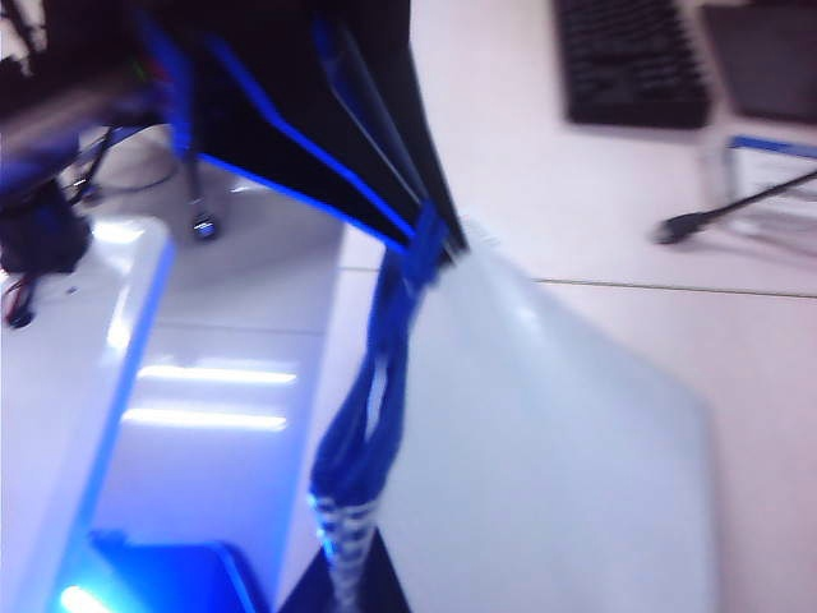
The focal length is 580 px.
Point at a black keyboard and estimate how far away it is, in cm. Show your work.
Location: (632, 56)
Opposite edges: (559, 65), (697, 65)
Size in the image = 697 − 559 = 138 px
True size ≈ 13.1 cm
Distance from the camera = focal length × true size / size in the image = 580 × 13.1 / 138 = 55.1 cm
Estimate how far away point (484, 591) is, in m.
0.32
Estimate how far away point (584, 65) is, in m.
0.59
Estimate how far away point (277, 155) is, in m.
0.17
